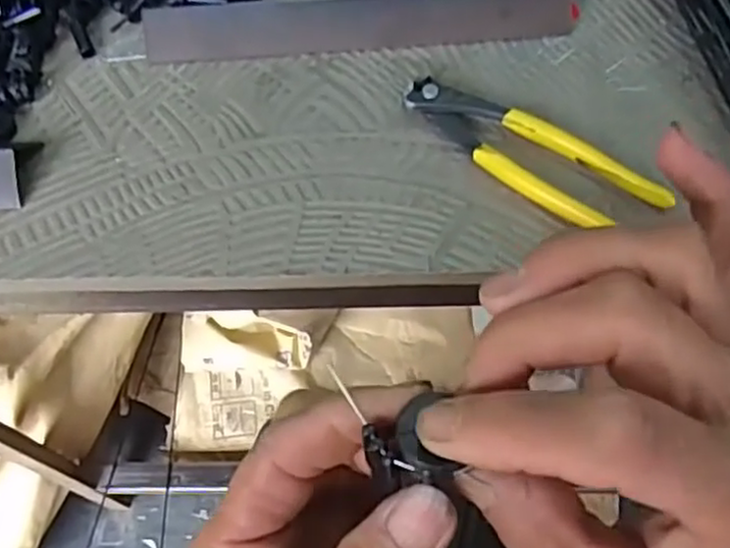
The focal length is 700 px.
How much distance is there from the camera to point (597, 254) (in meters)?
0.15

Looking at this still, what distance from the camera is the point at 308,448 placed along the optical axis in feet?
0.58

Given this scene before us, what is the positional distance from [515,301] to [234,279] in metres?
0.25

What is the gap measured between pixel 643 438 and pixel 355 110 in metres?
0.34

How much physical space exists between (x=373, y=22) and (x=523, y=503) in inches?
14.84

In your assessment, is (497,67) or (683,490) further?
(497,67)

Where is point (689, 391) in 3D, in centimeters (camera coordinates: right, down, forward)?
(6.9, 2.5, 14.8)

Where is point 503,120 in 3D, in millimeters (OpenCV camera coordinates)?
(84, -93, 414)

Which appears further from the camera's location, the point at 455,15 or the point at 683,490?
the point at 455,15

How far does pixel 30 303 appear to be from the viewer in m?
0.45

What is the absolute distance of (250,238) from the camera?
15.57 inches

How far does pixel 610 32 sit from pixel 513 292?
1.221ft

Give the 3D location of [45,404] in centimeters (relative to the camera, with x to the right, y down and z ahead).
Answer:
(-41.3, 16.7, 91.7)

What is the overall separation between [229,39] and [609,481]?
416mm

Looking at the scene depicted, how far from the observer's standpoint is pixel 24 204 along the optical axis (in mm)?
417

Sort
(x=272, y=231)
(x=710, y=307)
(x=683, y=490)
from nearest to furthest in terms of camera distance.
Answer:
1. (x=683, y=490)
2. (x=710, y=307)
3. (x=272, y=231)

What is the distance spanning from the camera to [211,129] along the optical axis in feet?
1.44

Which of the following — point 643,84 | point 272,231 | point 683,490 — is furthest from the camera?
point 643,84

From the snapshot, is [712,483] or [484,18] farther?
[484,18]

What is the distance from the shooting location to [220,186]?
0.42m

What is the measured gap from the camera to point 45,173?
431 millimetres

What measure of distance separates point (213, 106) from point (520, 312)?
1.119ft

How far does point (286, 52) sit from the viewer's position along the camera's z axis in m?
0.47
